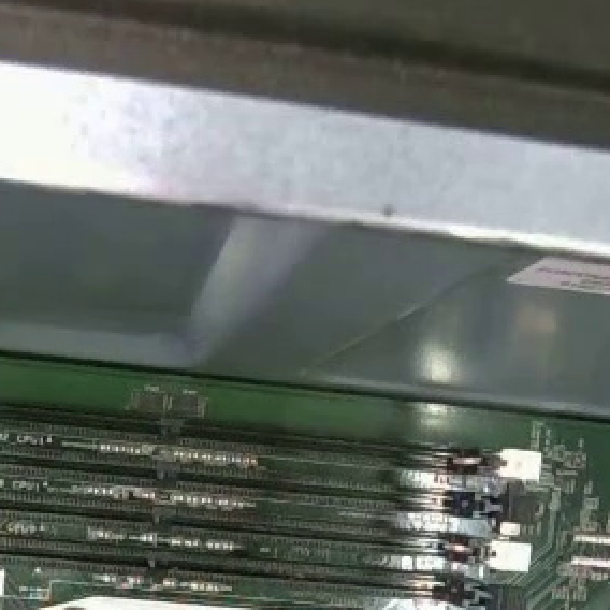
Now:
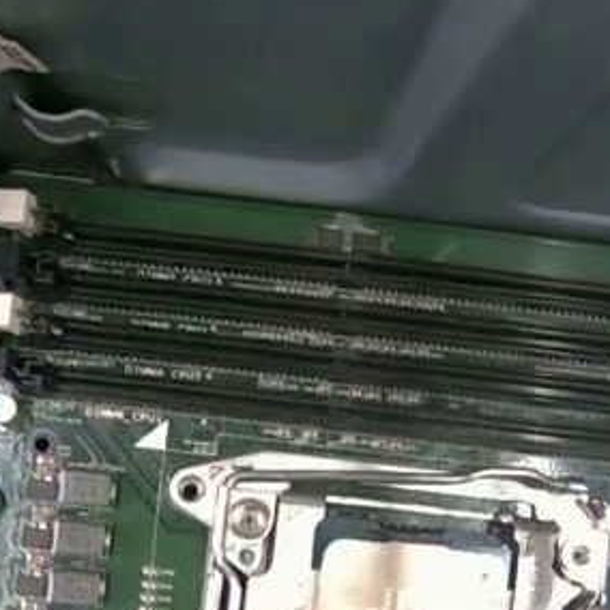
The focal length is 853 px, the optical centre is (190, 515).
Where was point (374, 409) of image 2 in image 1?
[191, 556]
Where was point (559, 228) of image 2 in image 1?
[358, 391]
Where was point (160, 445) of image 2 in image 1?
out of view
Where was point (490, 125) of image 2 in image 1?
[268, 345]
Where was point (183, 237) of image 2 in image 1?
[14, 403]
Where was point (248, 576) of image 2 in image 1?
out of view
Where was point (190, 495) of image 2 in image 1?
out of view
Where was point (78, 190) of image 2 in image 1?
out of view
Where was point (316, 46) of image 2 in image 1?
[98, 297]
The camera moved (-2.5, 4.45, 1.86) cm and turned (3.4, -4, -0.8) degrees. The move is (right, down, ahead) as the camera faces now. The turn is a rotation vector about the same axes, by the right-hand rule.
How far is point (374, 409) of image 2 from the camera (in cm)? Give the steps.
In image 1: (191, 556)
Lens distortion: small
With the camera's turn undone = (191, 556) rotated by (-3.4, 4, 0.8) degrees = (250, 608)
Parallax in y = 608 - 409 = 199 px
Pixels from centre = 608 - 515 = 93 px
Depth = (focal length × move down - pixels from centre × move ahead) / parallax = (853 × 4.45 - 93 × 1.86) / 199 = (3795.85 - 172.98) / 199 = 3622.87 / 199 = 18.2 cm
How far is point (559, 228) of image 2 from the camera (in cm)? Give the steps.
In image 1: (358, 391)
Lens distortion: small
With the camera's turn undone = (358, 391) rotated by (-3.4, 4, 0.8) degrees = (421, 444)
Parallax in y = 444 - 228 = 216 px
Pixels from centre = 444 - 515 = -71 px
Depth = (focal length × move down - pixels from centre × move ahead) / parallax = (853 × 4.45 - (-71) × 1.86) / 216 = (3795.85 - (-132.06)) / 216 = 3927.91 / 216 = 18.2 cm
